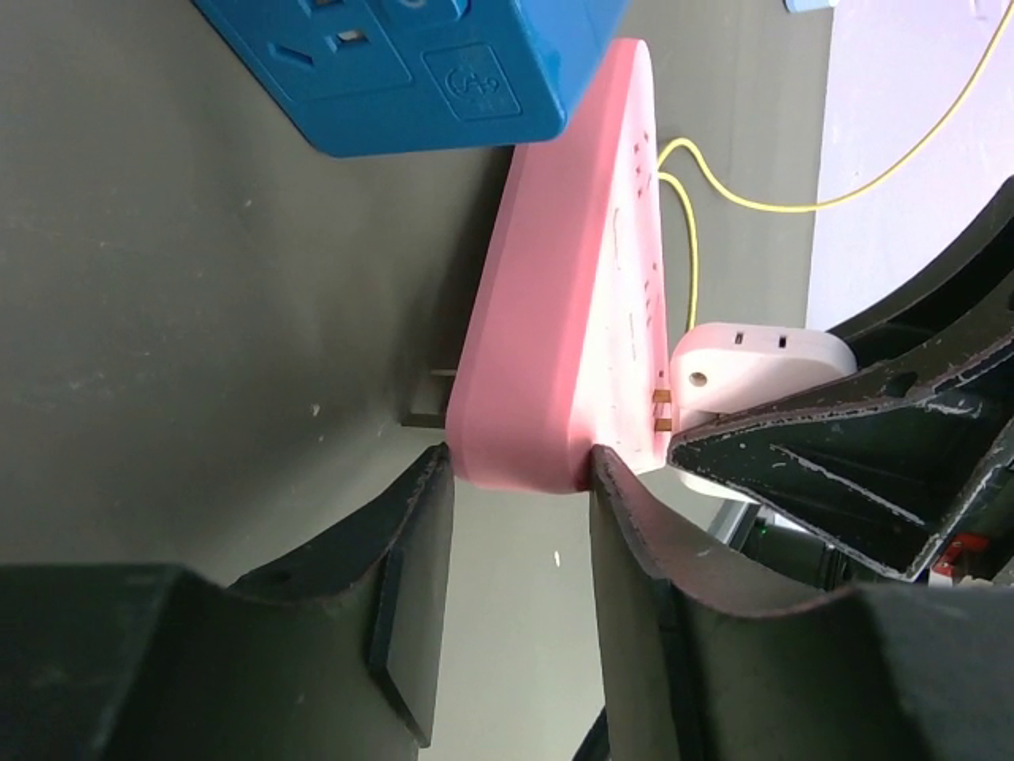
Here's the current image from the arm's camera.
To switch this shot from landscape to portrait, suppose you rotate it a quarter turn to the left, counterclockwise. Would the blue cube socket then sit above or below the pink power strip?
below
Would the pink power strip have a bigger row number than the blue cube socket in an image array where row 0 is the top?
yes
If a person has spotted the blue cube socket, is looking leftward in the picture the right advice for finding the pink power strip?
no
